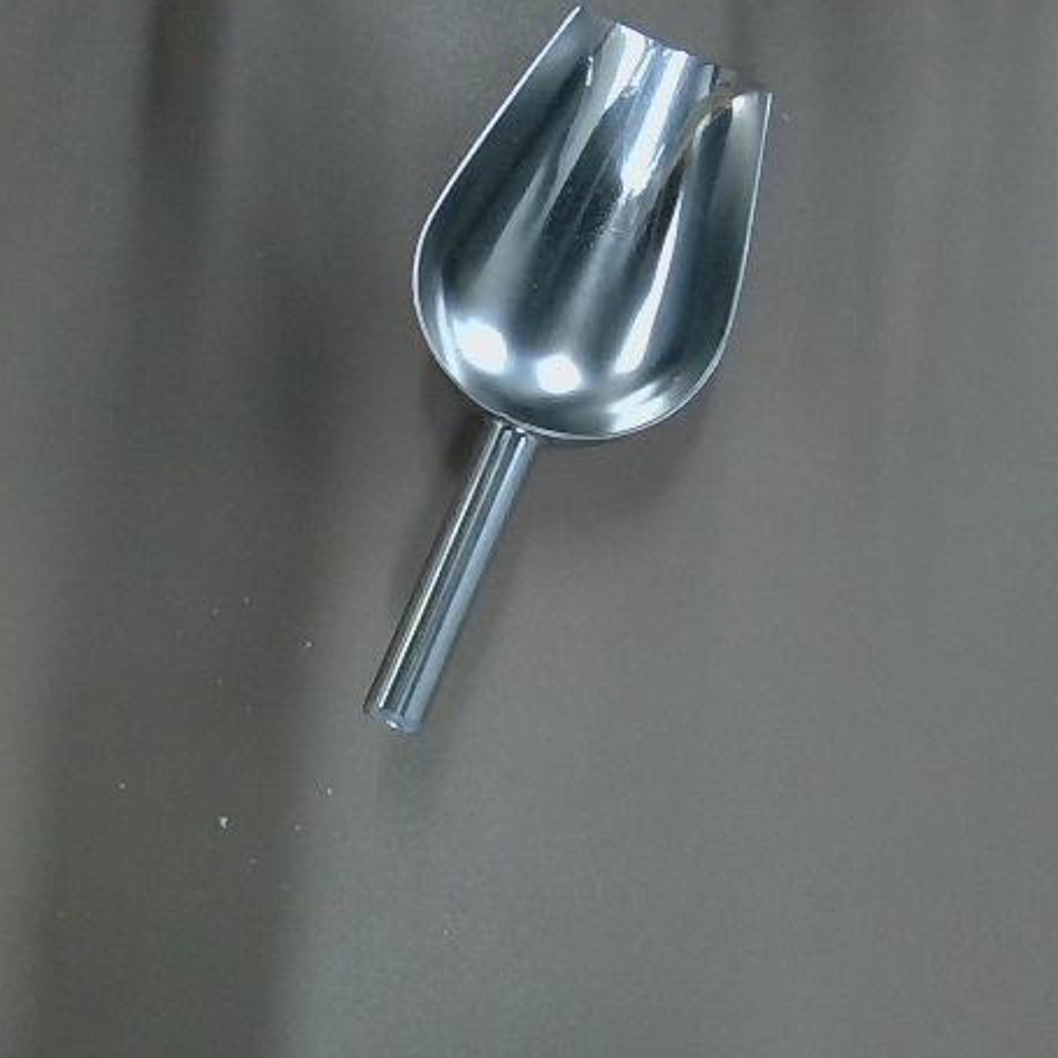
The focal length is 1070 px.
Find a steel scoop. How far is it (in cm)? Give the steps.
Position in the image: (580, 266)
Opposite edges: (387, 723), (676, 50)
Apparent span = √((676 - 387)² + (723 - 50)²) = 732 px
True span ≈ 23.1 cm
Depth = focal length · true span / apparent span = 1070 · 23.1 / 732 = 33.8 cm
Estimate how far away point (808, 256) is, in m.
0.363
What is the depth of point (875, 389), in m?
0.363
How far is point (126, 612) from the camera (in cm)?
36.5
